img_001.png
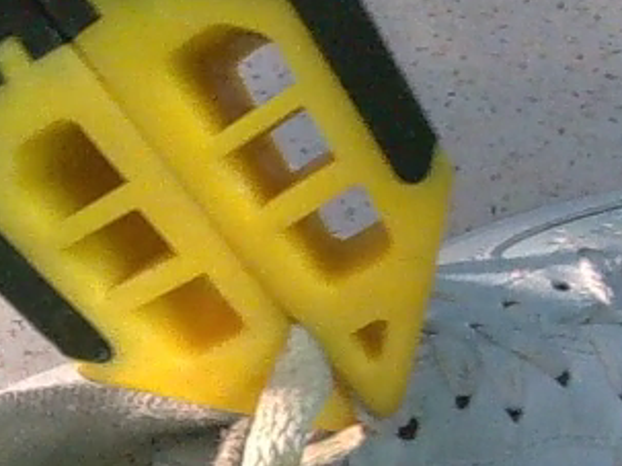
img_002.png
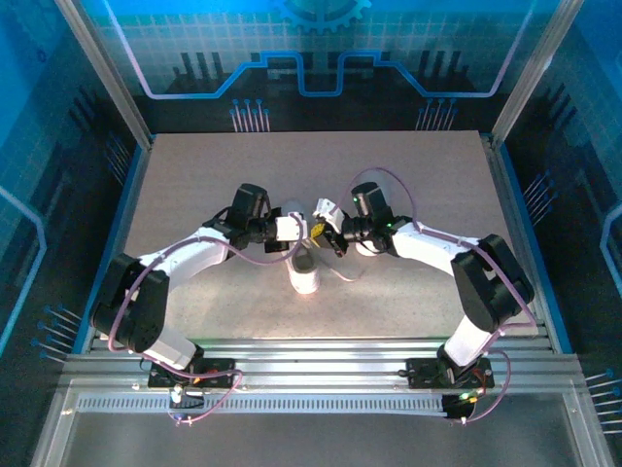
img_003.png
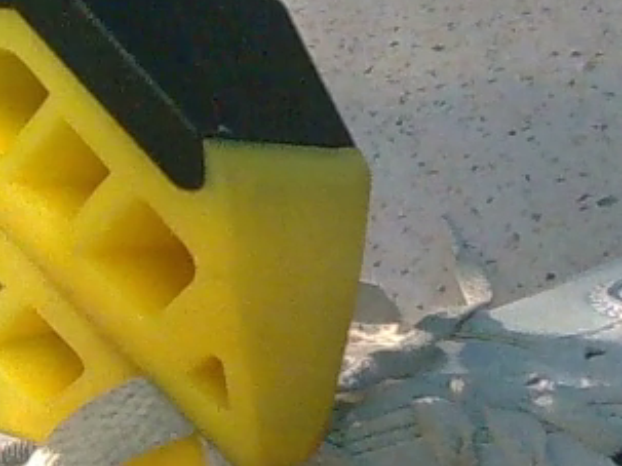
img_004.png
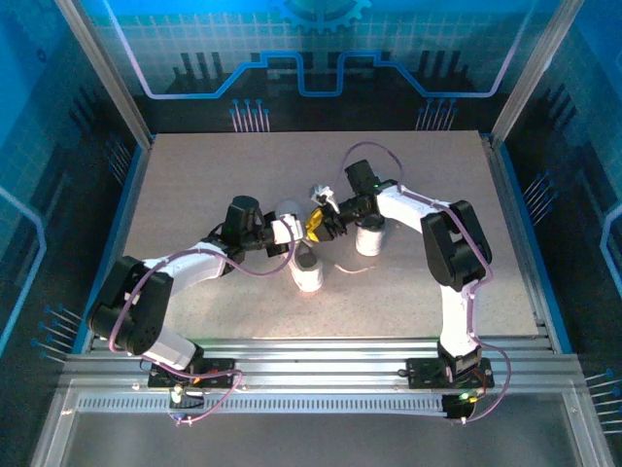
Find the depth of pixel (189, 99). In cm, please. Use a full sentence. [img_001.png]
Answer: Measured from the camera, pixel (189, 99) is 8.3 cm away.
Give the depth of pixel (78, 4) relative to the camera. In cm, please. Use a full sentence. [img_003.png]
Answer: The range from the camera to pixel (78, 4) is 7.3 cm.
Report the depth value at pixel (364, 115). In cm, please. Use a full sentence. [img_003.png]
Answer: The z-distance from the camera to pixel (364, 115) is 29.6 cm.
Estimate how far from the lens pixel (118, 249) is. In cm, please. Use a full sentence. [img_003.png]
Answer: Relative to the camera, pixel (118, 249) sits at a depth of 8.4 cm.
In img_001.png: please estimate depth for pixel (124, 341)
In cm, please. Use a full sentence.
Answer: Relative to the camera, pixel (124, 341) sits at a depth of 9.5 cm.
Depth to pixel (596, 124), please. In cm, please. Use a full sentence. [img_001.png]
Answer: From where the picture was taken, pixel (596, 124) is about 29.1 cm away.
